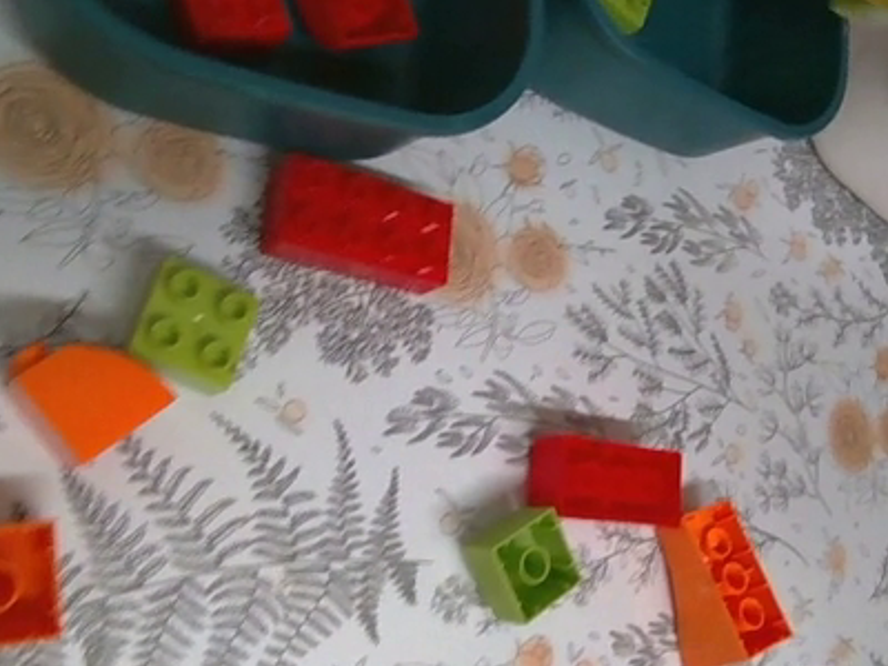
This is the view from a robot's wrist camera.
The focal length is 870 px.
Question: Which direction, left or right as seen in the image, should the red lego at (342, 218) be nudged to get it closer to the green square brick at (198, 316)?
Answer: left

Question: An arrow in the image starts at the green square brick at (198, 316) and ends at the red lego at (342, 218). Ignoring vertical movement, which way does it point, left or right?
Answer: right

